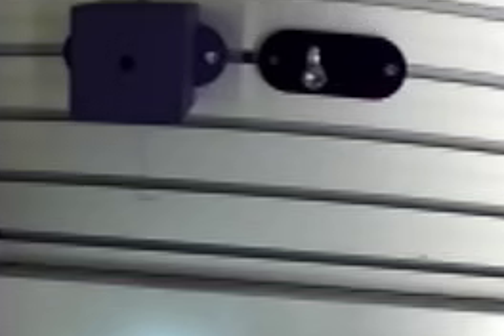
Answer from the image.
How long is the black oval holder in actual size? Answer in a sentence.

The real-world length of the black oval holder comes to approximately 11 cm.

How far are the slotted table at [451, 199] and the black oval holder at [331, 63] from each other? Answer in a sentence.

The actual distance between the slotted table and the black oval holder is close to 14 cm.

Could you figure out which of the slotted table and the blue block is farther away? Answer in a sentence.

Of the slotted table and the blue block, the one with the larger depth is the slotted table.

